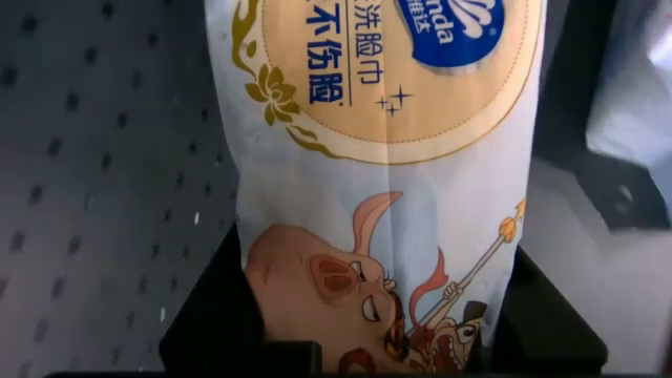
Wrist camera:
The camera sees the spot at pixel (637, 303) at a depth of 20 centimeters.
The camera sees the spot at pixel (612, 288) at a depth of 21 centimeters.
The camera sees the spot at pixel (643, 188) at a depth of 21 centimeters.
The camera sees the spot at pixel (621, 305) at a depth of 20 centimeters.
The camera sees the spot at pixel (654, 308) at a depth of 20 centimeters.
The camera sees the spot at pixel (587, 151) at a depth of 23 centimeters.
